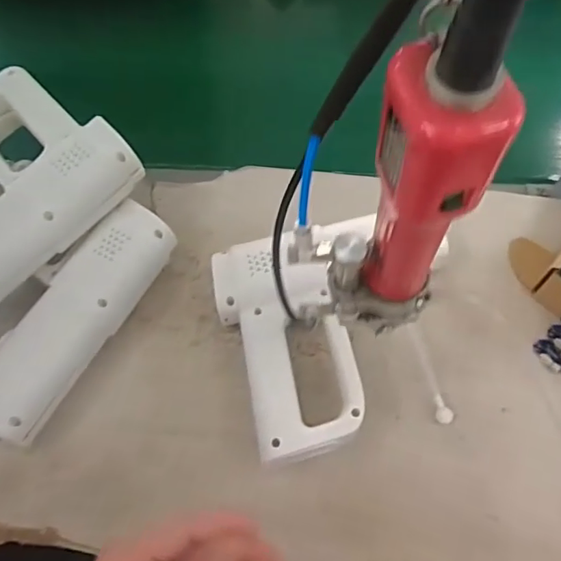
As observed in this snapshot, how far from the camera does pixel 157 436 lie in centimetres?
46.3

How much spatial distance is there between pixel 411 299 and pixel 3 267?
32.6 centimetres

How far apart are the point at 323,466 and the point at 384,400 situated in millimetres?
73

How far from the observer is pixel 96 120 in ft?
1.508

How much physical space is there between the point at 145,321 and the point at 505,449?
12.89 inches

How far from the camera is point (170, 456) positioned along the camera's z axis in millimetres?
463

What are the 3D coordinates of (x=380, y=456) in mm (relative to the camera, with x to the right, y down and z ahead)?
(83, 140, 463)

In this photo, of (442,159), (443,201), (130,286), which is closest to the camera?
(442,159)

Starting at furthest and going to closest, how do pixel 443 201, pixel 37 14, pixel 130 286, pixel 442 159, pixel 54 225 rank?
pixel 37 14
pixel 130 286
pixel 54 225
pixel 443 201
pixel 442 159

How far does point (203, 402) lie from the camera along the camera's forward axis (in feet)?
1.565

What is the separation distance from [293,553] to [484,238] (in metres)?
0.324

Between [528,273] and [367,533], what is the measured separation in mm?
267

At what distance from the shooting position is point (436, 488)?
46.0 cm

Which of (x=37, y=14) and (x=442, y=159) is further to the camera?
(x=37, y=14)

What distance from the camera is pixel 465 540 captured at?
0.446 m

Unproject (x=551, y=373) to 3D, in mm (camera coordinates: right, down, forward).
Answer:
(230, 75, 466)

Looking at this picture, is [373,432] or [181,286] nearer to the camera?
[373,432]

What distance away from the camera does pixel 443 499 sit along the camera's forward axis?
45.7 cm

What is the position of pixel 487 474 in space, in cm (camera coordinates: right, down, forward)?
(16.8, 15.3, 45.9)

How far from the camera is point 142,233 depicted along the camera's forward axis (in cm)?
47.8

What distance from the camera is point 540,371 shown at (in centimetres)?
46.7

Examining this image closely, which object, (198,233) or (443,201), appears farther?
(198,233)

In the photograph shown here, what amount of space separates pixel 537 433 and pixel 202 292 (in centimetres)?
31.3
